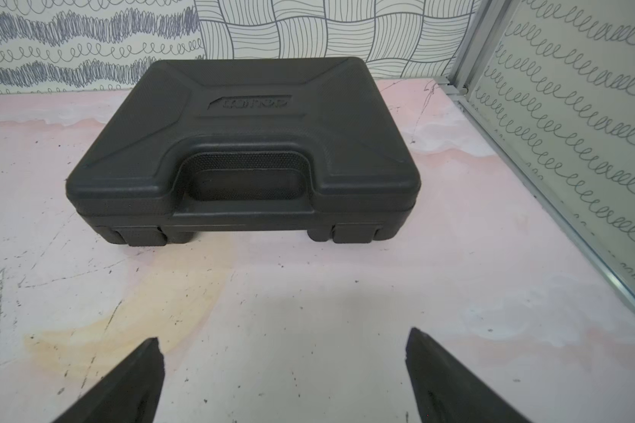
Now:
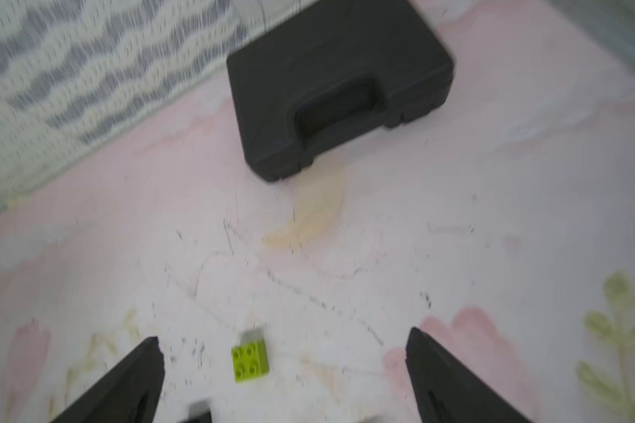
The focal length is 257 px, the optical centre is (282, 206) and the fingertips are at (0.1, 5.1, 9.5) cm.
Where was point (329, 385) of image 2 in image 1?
out of view
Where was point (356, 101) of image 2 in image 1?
[280, 182]
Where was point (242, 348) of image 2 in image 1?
out of view
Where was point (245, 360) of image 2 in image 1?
out of view
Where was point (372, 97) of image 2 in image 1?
[300, 185]
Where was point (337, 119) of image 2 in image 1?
[247, 193]
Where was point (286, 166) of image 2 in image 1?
[135, 224]
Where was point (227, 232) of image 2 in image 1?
out of view
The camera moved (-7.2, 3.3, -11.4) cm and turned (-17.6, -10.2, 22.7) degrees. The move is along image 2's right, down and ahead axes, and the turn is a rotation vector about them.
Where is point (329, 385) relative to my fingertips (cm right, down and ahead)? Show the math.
Match in image 1: out of view, so can't triangulate
Depth by eye ≈ 25.2 cm
Right of the camera ≈ 4.6 cm
Down from the camera ≈ 16.5 cm
Offset = (right, down, depth) − fingertips = (4.6, 16.5, 25.2) − (0.1, 5.1, 9.5) = (4.5, 11.4, 15.7) cm
If I closed now, would that point be between the fingertips? no
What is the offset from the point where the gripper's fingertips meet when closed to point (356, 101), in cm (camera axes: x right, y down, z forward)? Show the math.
Match in image 1: (280, 182)
Lens distortion: small
With the camera's turn undone = (280, 182) rotated by (17.6, 10.2, -22.7) degrees = (300, 92)
Parallax in x = 300 − 356 = -56 px
Pixels from centre = 300 − 282 = 18 px
Depth = (focal length × move right − pixels from centre × move ahead) ÷ parallax = (257 × (-7.2) − 18 × (-11.4)) ÷ (-56) = (-1850.4 − (-205.2)) ÷ (-56) = -1645.2 ÷ (-56) = 29.4 cm
Right of the camera ≈ 8.4 cm
Down from the camera ≈ -11.2 cm
Offset = (right, down, depth) − fingertips = (8.4, -11.2, 29.4) − (0.1, 5.1, 9.5) = (8.3, -16.3, 19.9) cm
If I closed now, would that point be between the fingertips? no
